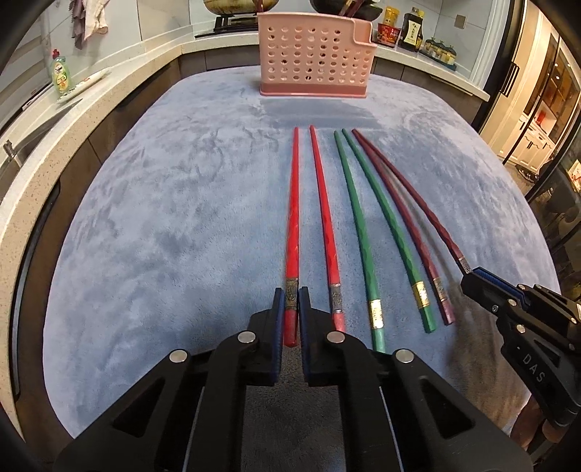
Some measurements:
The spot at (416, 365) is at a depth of 0.058 metres.
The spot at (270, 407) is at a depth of 0.106 metres.
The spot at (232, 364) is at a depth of 0.065 metres.
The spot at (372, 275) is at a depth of 0.152 metres.
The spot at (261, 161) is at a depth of 0.215 metres.
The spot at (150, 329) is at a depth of 0.125 metres.
